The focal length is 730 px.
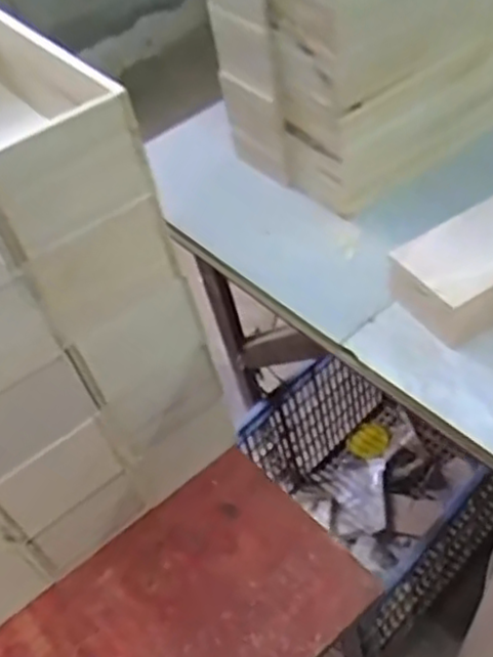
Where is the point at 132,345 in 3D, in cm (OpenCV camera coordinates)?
(-10.2, 1.8, 69.0)

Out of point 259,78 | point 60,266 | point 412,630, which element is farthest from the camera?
point 412,630

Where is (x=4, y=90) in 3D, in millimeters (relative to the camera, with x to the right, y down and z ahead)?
(-235, -233, 775)

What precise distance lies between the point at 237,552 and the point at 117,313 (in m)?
0.295

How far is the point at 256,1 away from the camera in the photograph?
0.661m

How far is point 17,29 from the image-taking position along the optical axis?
0.655 m

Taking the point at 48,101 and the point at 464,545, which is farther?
the point at 464,545

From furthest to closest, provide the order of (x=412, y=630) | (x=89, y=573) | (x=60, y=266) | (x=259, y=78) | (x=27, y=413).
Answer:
(x=412, y=630) > (x=89, y=573) > (x=259, y=78) > (x=27, y=413) > (x=60, y=266)

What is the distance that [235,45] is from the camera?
0.725m

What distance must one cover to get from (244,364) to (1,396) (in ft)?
1.624

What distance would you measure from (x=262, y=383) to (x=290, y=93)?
1.869ft

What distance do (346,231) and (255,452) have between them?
0.546 metres

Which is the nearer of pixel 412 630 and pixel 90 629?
pixel 90 629

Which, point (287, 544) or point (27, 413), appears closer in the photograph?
point (27, 413)

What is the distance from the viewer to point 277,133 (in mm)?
754

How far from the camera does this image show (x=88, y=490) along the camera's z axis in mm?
749

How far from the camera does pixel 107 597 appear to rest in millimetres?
761

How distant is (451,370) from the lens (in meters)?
0.590

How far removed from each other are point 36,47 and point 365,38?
269mm

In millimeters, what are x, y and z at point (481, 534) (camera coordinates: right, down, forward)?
(387, 342, 1137)

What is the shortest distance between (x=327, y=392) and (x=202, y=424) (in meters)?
0.444

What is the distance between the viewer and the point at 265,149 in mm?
786

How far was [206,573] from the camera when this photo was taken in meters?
0.765
